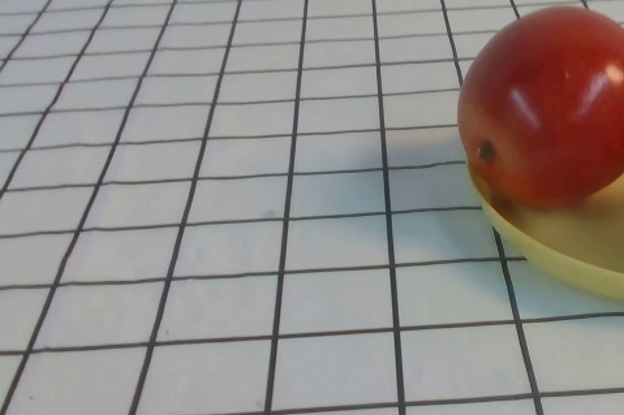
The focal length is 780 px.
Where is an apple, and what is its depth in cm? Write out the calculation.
Pixel: (556, 94)
Endpoints: (491, 39), (620, 174)
Span in pixels = sqrt((620 - 491)^2 + (174 - 39)^2) = 187 px
True span: about 7.8 cm
Depth = focal length * true span / span in pixels = 780 * 7.8 / 187 = 32.5 cm
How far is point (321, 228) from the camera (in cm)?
36.2
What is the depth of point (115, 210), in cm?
38.1
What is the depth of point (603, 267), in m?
0.328
